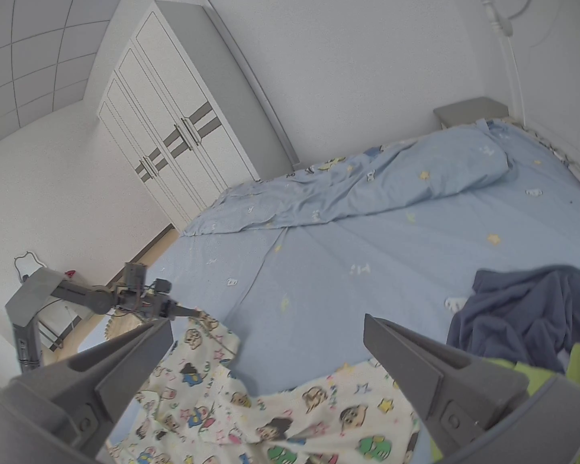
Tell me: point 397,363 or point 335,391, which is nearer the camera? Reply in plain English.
It's point 397,363.

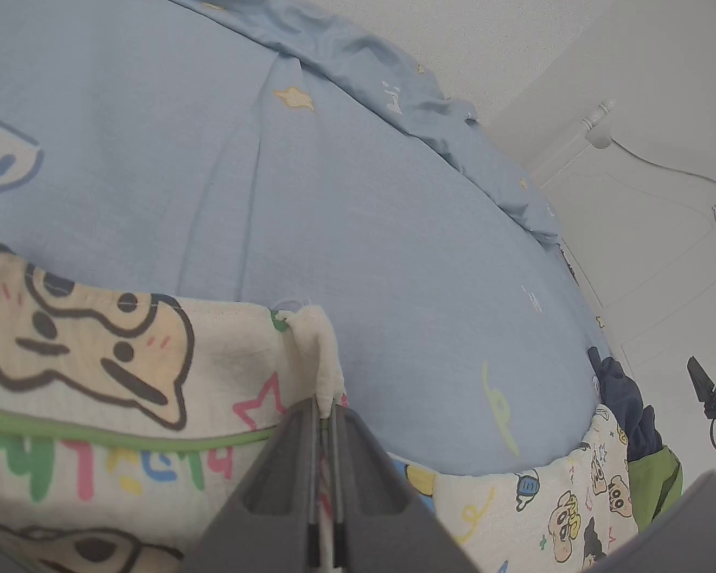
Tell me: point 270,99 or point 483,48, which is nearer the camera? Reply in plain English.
It's point 270,99.

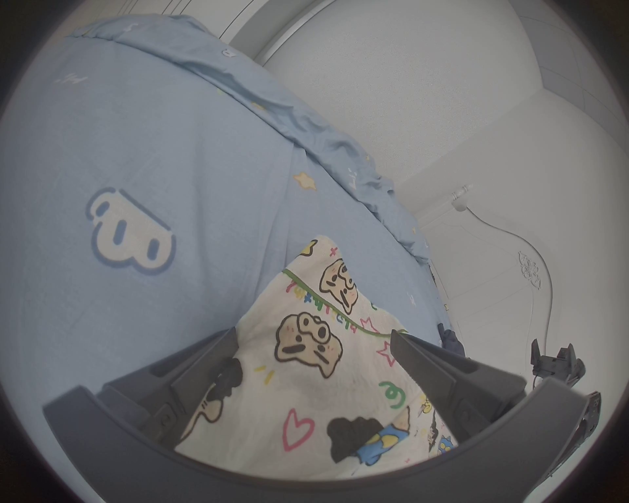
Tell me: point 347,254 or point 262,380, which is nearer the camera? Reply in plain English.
It's point 262,380.

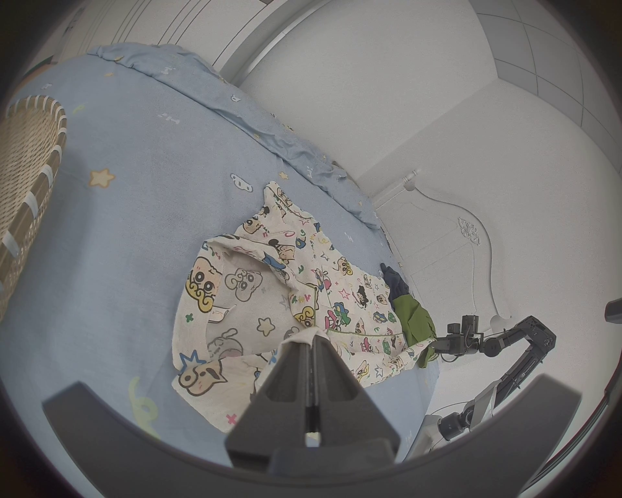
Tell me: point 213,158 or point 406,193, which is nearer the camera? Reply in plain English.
It's point 213,158.

